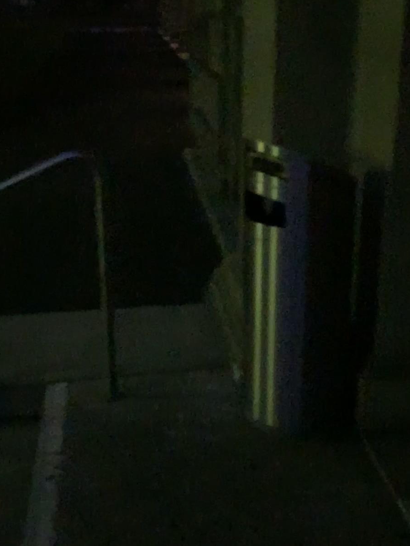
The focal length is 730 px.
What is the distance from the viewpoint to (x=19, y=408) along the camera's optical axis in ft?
9.84

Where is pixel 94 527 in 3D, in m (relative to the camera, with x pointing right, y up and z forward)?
(-0.32, -0.74, 2.21)

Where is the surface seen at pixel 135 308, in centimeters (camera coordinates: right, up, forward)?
(-33, -17, 360)

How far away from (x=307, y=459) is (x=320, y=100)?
1.28 m

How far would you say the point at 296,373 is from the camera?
8.29 ft

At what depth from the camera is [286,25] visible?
2566 mm

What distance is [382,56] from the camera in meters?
2.30

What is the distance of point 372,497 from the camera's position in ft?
7.55

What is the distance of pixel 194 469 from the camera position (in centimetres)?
245

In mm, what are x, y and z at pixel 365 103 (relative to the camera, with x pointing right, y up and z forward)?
(558, 589, 2511)

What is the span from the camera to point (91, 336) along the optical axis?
10.9ft

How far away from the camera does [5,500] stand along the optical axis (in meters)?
2.56

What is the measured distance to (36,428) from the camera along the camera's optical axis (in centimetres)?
289

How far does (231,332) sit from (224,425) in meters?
0.57
